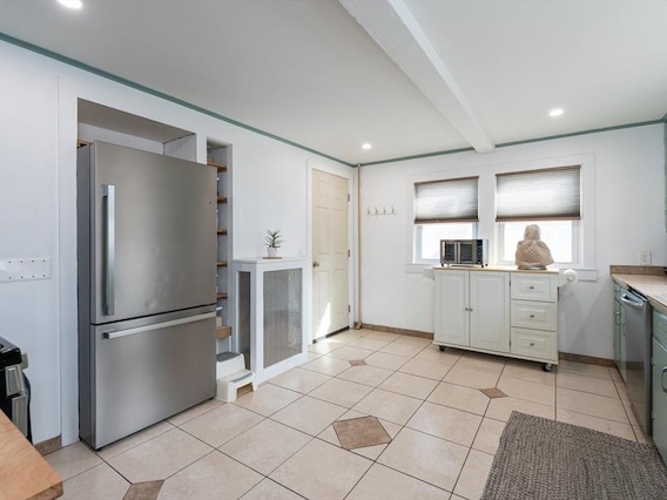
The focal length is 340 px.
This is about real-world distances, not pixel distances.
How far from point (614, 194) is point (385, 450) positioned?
3.21 m

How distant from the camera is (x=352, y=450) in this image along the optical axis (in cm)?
204

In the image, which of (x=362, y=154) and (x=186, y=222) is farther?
(x=362, y=154)

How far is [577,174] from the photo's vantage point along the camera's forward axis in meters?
3.48

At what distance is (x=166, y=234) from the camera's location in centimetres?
234

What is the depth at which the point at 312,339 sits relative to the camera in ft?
13.8

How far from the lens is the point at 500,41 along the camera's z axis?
1.93m

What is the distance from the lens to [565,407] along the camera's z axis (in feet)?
8.21

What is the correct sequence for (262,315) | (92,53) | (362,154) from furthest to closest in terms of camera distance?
(362,154) → (262,315) → (92,53)

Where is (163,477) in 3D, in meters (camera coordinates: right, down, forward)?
(-0.89, 1.19, 1.82)

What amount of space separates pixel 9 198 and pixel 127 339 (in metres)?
1.01

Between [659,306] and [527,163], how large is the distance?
7.55 feet

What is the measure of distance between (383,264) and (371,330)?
0.93 m

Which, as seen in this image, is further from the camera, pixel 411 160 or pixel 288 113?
pixel 411 160

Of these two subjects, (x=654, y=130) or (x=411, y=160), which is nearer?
(x=654, y=130)

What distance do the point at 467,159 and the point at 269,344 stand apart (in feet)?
9.97

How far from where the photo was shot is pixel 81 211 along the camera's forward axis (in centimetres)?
215

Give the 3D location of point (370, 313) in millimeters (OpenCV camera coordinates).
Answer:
(519, 894, 4793)

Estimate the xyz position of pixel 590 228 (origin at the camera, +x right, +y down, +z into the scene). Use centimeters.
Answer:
(255, -21, 339)

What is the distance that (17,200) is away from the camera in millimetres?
1962

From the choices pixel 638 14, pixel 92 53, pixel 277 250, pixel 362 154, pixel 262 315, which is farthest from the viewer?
pixel 362 154

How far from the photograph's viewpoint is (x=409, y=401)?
104 inches

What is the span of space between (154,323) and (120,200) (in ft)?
2.65
